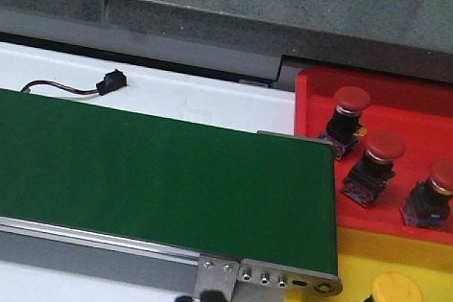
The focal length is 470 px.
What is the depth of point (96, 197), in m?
0.399
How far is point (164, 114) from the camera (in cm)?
57.9
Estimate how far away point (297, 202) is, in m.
0.413
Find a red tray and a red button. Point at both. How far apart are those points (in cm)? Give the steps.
Red tray: pixel (441, 121), depth ≈ 60.3 cm
Red button: pixel (352, 98), depth ≈ 49.7 cm
Offset across the image ≈ 14.8 cm
Depth offset = 60.3 - 49.7 = 10.6 cm
Distance = √(offset across the image² + depth offset²) = √(14.8² + 10.6²) = 18.2 cm
